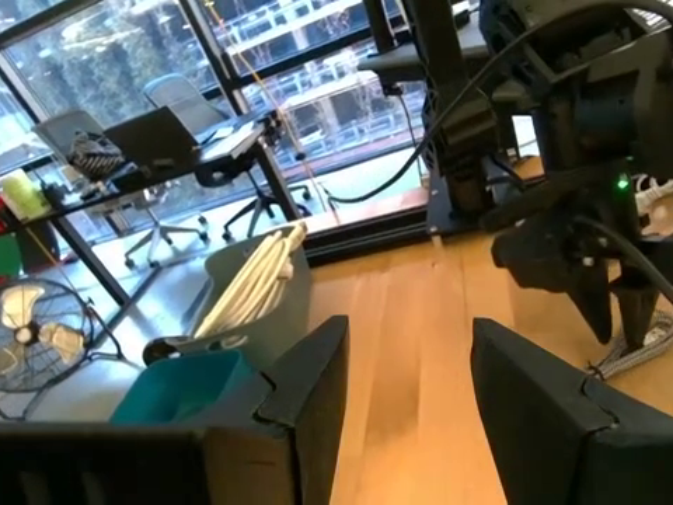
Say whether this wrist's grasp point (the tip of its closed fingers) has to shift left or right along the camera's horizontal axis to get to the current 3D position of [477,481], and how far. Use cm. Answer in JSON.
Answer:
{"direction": "right", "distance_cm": 8.5}

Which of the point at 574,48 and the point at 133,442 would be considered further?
the point at 574,48

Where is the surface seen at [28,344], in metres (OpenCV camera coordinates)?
(-1.474, 0.442, 2.258)

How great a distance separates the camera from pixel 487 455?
1.088 feet

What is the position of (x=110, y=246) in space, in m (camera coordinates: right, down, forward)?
(-1.794, -0.050, 3.722)

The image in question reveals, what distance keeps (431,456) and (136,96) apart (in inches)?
148.72

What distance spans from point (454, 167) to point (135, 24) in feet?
11.33

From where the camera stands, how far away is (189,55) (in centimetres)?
329.8

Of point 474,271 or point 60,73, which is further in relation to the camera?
point 60,73

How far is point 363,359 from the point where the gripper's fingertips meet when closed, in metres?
0.37

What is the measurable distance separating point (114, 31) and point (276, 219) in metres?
1.82

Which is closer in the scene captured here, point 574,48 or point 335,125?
point 574,48

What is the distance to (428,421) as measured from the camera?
0.38 metres

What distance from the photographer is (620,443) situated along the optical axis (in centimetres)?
5.1

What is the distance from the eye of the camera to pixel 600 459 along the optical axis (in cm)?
5.3

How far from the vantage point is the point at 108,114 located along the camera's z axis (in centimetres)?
363.0

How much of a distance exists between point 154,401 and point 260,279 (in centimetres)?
17.0

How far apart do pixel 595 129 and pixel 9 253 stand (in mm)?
4464

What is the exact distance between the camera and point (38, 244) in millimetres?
3528

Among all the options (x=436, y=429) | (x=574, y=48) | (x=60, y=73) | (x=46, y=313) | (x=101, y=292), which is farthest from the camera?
(x=60, y=73)

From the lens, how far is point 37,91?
3.66m

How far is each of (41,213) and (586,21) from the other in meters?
2.48

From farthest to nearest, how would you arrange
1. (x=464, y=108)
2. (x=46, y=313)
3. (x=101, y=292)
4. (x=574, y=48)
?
(x=101, y=292), (x=46, y=313), (x=464, y=108), (x=574, y=48)

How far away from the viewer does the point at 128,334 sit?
8.520 feet

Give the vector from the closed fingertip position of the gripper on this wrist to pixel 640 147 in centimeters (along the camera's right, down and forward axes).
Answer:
(14.9, -7.7, 12.8)

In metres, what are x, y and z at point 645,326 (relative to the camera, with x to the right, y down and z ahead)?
(0.238, 0.057, 0.331)

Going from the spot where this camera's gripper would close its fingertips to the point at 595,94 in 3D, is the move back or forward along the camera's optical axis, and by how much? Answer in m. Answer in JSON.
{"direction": "forward", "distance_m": 0.159}
